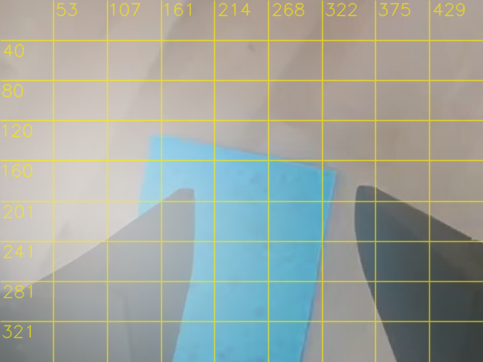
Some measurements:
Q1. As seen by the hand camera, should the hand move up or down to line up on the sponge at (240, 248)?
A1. down

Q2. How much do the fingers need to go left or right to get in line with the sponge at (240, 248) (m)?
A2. left by 0.010

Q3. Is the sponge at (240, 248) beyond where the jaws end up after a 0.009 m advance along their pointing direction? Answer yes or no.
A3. yes

